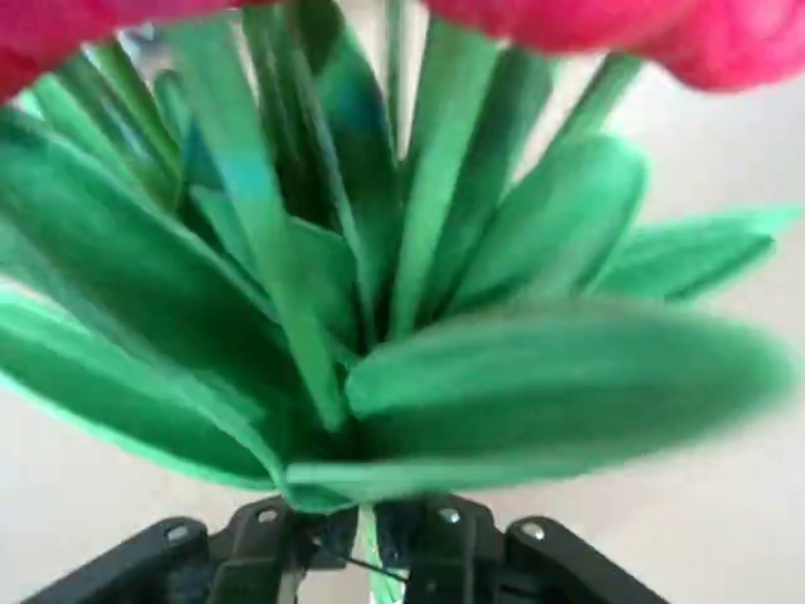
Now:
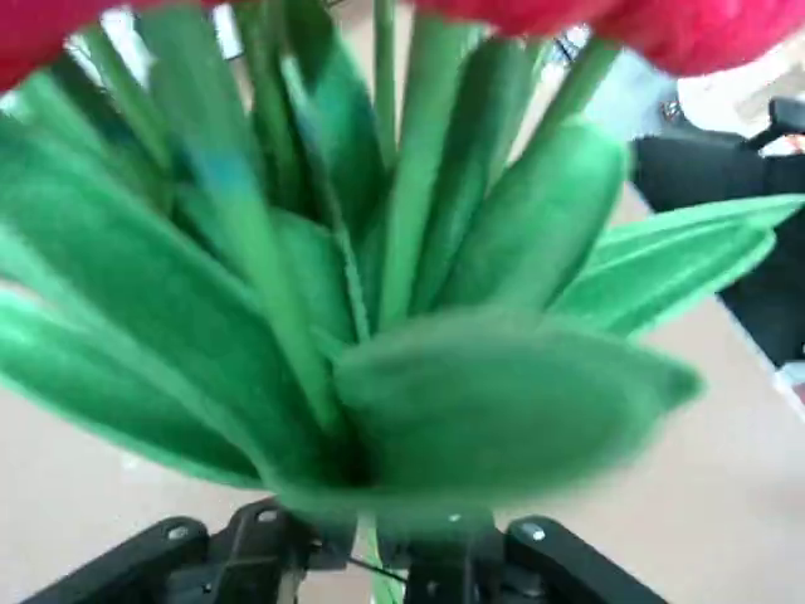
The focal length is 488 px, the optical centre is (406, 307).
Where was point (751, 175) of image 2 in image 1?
out of view
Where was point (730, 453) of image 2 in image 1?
out of view
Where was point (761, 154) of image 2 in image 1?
out of view
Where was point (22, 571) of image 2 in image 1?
[33, 538]
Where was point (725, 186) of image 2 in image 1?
out of view
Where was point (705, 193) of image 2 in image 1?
out of view
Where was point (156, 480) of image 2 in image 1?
[175, 477]
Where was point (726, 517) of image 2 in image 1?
out of view
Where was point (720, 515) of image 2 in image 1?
out of view
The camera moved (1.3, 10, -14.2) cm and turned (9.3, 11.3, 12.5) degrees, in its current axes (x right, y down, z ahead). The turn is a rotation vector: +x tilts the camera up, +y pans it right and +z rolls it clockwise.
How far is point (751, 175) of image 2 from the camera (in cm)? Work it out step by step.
In image 1: out of view, so can't triangulate
Depth by eye ≈ 112.7 cm
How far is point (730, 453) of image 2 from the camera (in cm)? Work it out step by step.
In image 1: out of view, so can't triangulate
Depth by eye ≈ 76.2 cm
